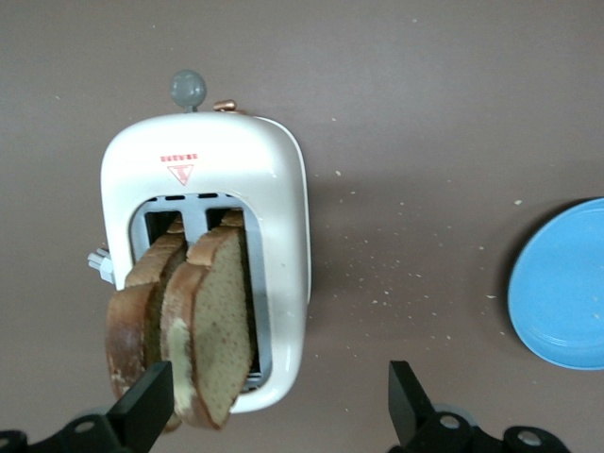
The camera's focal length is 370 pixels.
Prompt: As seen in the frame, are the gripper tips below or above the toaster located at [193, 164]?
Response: Below.

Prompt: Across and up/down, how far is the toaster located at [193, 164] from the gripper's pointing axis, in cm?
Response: 5.9 cm to the left, then 9.7 cm up.

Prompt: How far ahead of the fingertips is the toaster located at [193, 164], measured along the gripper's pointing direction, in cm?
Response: 7.2 cm.

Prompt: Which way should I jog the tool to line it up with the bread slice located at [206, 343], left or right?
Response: Left.

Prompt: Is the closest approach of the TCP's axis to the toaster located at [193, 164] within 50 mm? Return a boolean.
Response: False

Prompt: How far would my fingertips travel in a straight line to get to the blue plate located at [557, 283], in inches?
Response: 14.9 in.

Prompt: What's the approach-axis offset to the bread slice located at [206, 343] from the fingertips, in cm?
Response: 3.0 cm.

